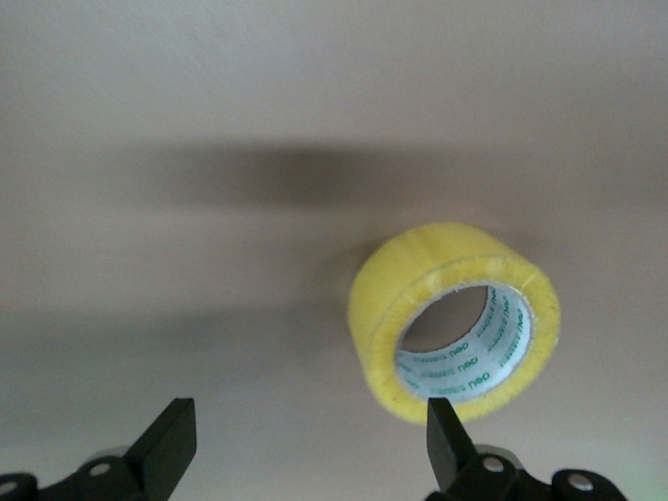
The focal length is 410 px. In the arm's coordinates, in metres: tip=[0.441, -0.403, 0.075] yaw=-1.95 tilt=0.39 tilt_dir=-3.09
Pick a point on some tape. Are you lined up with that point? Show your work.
Tape: pixel (432, 261)
Where the gripper would land: (296, 310)
Error right in the picture ≈ 0.063 m
Error up in the picture ≈ 0.042 m
Picture right, in the arm's axes = (cos(yaw), sin(yaw)) = (cos(-1.95), sin(-1.95)) = (-0.370, -0.929)
Picture up, in the arm's axes = (-sin(yaw), cos(yaw)) = (0.929, -0.370)
Move = error right × picture right + error up × picture up = 0.063 × (-0.370, -0.929) + 0.042 × (0.929, -0.370) = (0.016, -0.074) m
New position = tip + move = (0.441, -0.403) + (0.016, -0.074) = (0.457, -0.477) m
Distance to move = √(0.016² + (-0.074)²) = 0.076 m
Lined up (within 0.02 m)? 0.076 ≥ 0.02, so no
